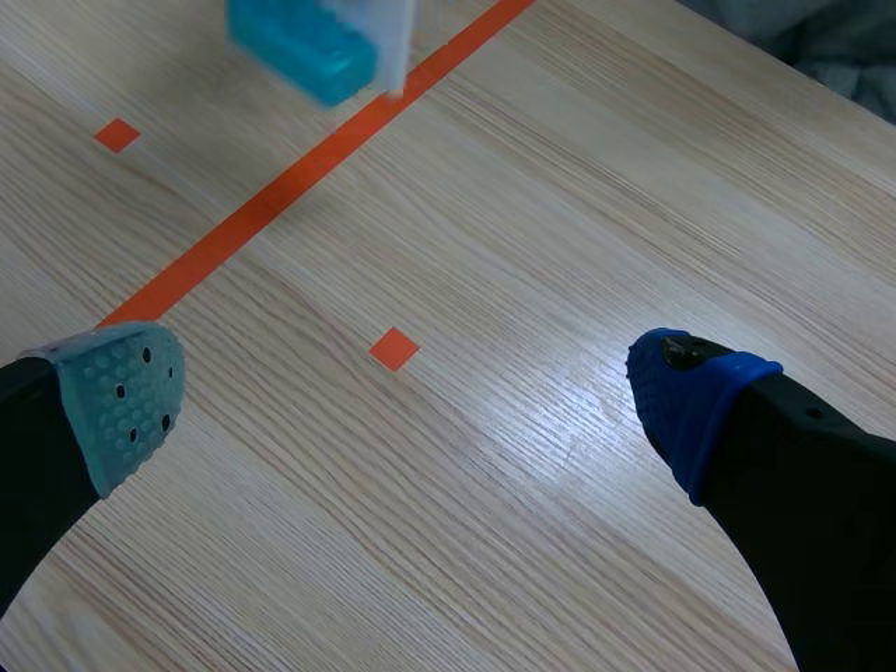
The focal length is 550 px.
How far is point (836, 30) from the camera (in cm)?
46.9
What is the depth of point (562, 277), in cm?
33.1
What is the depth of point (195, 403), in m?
0.27
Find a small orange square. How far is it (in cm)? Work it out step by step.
Location: (394, 349)
Opposite edges: (381, 362), (407, 336)
Apparent size = √((407 − 381)² + (362 − 336)²) = 37 px
Real size ≈ 2.0 cm
Depth = focal length × real size / apparent size = 550 × 2.0 / 37 = 29.7 cm
